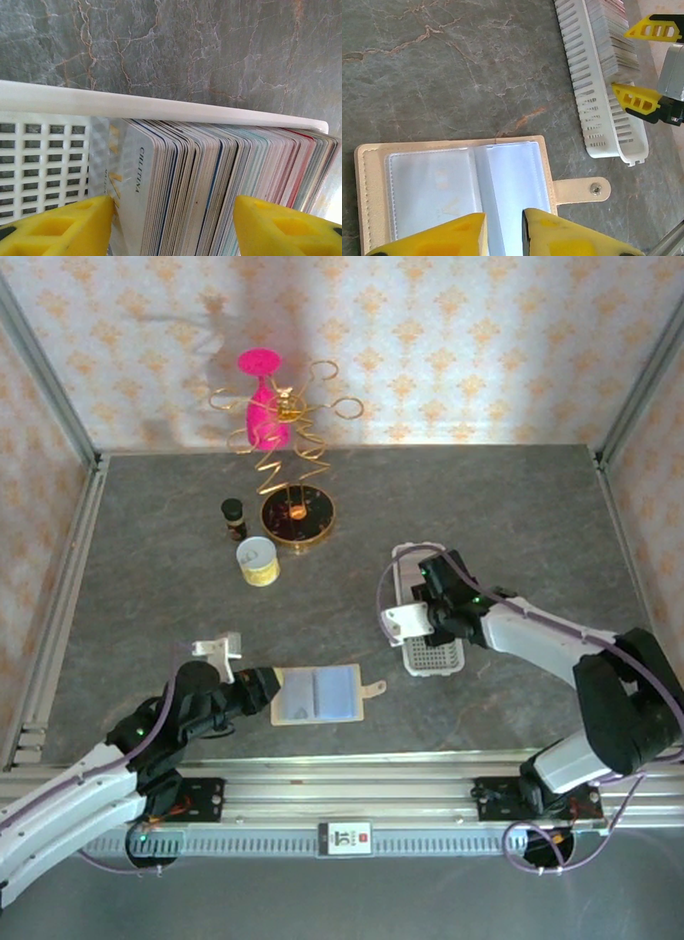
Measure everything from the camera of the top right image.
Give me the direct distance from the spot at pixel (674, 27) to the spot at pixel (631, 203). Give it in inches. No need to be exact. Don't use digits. Nine inches.
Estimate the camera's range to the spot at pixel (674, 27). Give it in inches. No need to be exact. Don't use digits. Eleven inches.
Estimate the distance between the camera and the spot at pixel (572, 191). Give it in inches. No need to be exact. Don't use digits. Ten inches.
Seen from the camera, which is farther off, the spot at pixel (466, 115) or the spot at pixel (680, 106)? The spot at pixel (680, 106).
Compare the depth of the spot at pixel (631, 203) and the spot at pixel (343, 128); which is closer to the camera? The spot at pixel (343, 128).
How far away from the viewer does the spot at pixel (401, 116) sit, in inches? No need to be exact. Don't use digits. Six inches.
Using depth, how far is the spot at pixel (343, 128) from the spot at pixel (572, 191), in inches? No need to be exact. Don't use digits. Eight inches.
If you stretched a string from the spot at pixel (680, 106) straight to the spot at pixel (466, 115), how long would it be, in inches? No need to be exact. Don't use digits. Eight inches.
